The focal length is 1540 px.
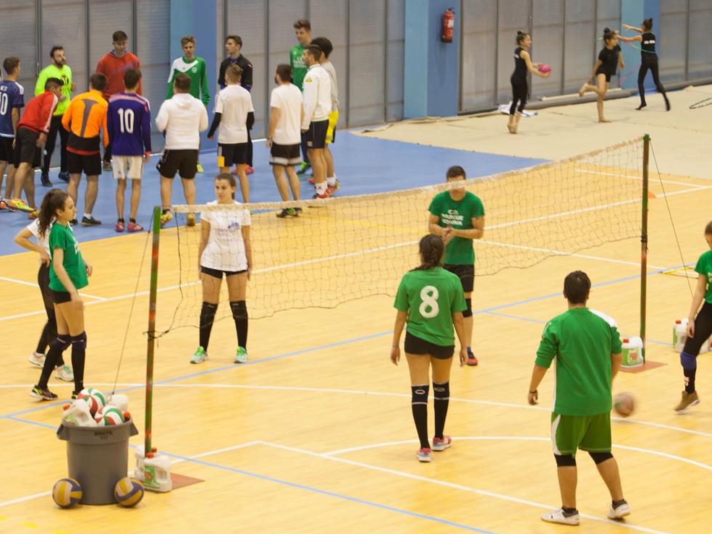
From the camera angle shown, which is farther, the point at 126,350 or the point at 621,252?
the point at 621,252

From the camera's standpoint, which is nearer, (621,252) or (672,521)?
(672,521)

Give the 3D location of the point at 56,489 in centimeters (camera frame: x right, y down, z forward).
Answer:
(-225, 167, 1165)

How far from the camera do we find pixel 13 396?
48.0 ft

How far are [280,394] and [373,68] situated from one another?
18.2 m

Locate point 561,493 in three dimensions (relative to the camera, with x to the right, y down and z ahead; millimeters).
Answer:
(1507, 1656, 11242)

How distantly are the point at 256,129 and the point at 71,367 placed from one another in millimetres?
14826

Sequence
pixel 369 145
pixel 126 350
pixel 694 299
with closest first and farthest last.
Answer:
1. pixel 694 299
2. pixel 126 350
3. pixel 369 145

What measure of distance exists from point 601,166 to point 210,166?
23.0 feet

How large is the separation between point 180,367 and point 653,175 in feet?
44.3

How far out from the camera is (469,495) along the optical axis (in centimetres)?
1198

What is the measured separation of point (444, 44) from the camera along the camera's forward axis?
32336mm

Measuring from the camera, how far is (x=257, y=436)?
44.1ft

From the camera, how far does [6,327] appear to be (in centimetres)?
1720

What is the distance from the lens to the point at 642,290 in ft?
51.3

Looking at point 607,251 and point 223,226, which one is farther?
point 607,251

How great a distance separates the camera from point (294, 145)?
22774mm

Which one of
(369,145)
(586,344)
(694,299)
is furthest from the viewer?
(369,145)

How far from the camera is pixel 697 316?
13.8 meters

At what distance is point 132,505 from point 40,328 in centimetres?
585

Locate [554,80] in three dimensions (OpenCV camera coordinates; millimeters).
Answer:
(4600, -4316, 35467)

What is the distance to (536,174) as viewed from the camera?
28040 mm

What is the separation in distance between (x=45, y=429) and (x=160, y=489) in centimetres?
207
